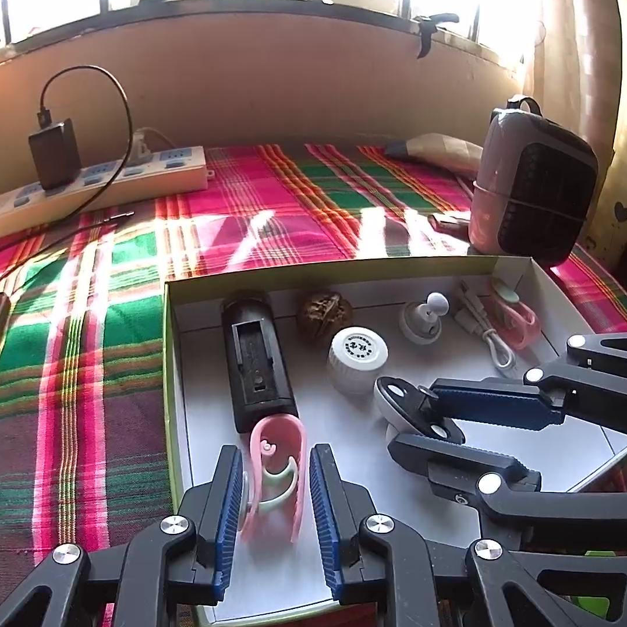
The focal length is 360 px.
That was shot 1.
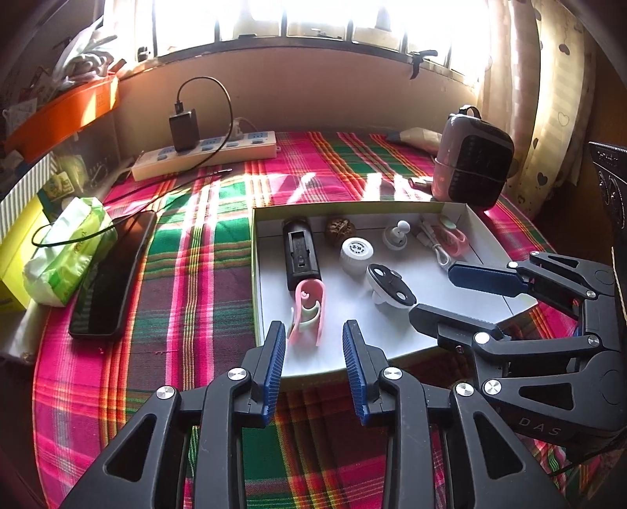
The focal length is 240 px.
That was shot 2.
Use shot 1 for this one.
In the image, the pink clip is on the right.
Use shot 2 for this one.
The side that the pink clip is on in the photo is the right.
